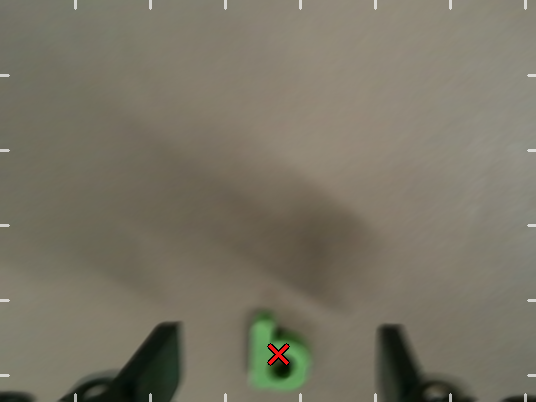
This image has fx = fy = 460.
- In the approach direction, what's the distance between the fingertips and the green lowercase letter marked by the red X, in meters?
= 0.017
